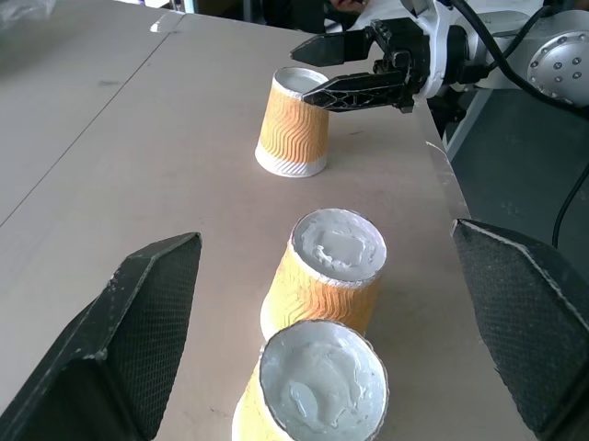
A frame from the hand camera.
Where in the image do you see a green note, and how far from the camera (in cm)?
I can't tell, because I don't see any green note.
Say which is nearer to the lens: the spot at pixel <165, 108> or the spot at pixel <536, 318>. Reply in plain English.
The spot at pixel <536, 318> is the nearer one.
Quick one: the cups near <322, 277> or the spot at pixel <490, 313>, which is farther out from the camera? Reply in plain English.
My answer is the cups near <322, 277>.
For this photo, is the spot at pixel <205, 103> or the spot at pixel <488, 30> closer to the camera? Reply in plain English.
The spot at pixel <488, 30> is closer.
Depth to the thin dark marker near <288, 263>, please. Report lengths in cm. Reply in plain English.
I don't see a thin dark marker.
